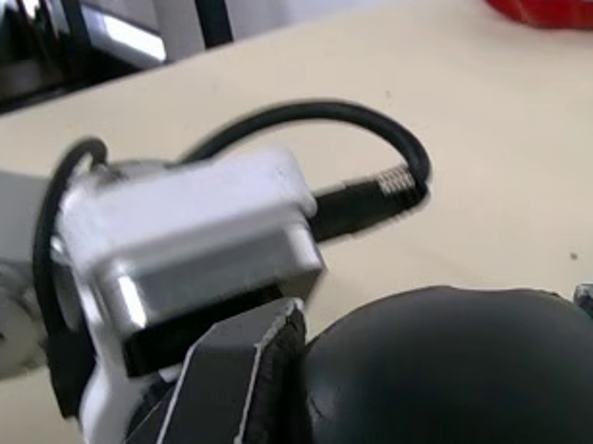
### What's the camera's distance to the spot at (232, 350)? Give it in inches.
Looks like 3.1 inches.

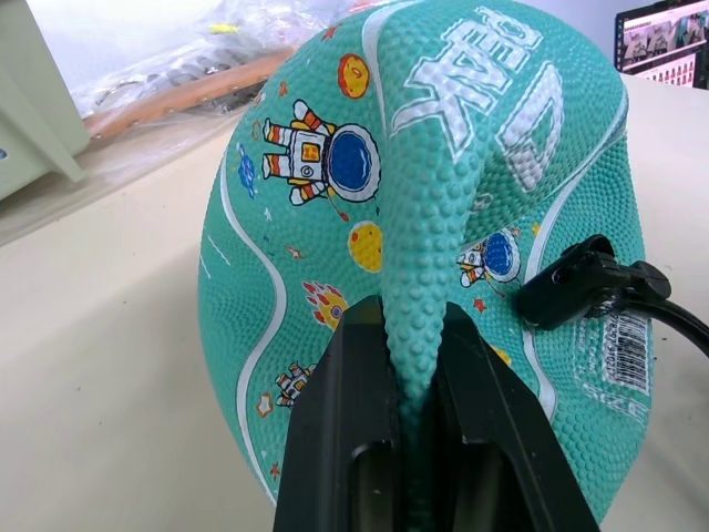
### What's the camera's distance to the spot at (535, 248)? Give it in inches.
Looks like 6.0 inches.

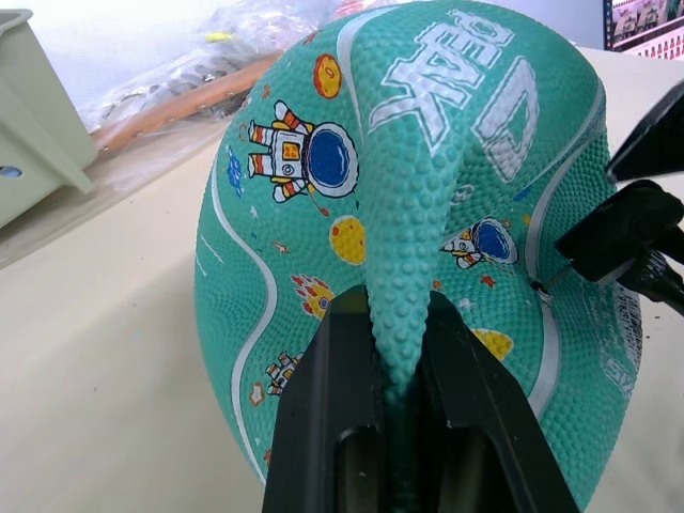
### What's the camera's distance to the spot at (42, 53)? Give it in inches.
Looks like 11.2 inches.

